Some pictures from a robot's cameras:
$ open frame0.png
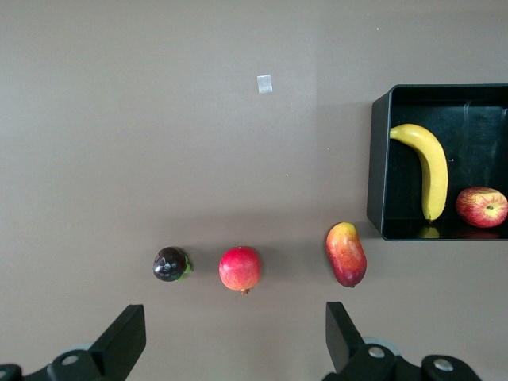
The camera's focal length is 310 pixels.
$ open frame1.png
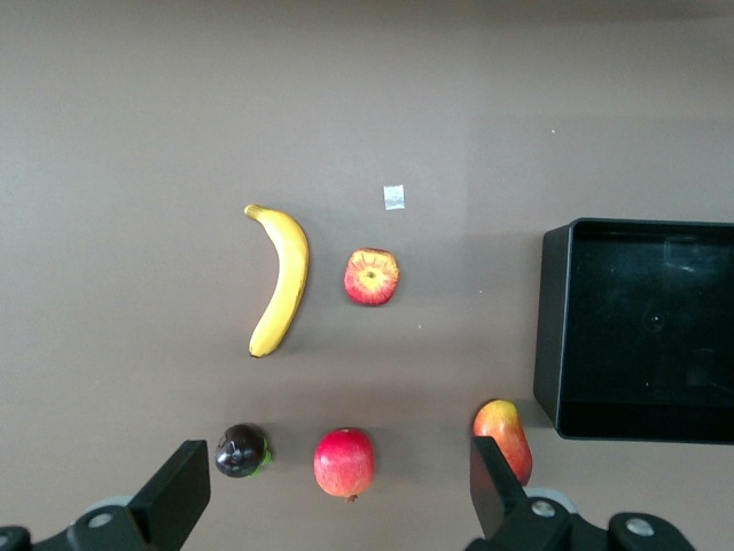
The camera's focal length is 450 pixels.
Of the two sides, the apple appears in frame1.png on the right.
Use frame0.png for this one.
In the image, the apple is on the right.
